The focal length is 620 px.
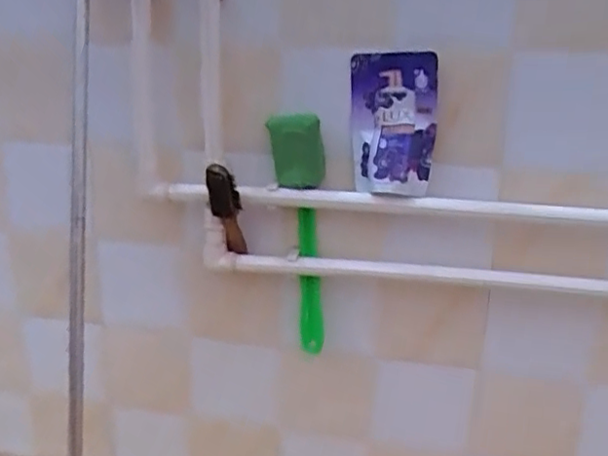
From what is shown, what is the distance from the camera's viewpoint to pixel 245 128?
84.5cm

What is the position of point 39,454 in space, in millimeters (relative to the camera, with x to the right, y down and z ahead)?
(-446, 382, 1040)

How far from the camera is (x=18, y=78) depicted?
815 millimetres

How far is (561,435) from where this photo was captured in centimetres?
87.4

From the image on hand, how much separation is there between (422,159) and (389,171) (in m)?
0.05

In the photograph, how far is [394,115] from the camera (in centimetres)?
80.5

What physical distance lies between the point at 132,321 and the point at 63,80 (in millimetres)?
376

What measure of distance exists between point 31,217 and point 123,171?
0.17 meters

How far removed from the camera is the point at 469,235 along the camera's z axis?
80.7cm

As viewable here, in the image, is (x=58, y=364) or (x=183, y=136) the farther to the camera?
(x=58, y=364)

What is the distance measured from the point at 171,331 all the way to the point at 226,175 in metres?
0.30

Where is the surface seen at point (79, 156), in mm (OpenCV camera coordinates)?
(-296, -94, 813)

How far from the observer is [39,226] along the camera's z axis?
899 millimetres

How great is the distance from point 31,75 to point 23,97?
3.3 centimetres

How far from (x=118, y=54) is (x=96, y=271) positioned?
12.85 inches

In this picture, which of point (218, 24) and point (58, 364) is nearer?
point (218, 24)

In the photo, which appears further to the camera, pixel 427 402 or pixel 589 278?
pixel 427 402

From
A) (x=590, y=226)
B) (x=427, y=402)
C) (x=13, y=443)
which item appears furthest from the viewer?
(x=13, y=443)

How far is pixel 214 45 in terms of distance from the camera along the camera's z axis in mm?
818

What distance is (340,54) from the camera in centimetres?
78.7

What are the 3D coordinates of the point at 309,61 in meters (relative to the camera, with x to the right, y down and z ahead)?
(0.007, -0.226, 0.837)

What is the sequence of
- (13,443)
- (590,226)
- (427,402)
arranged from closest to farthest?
(590,226) < (427,402) < (13,443)

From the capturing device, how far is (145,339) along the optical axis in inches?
38.06
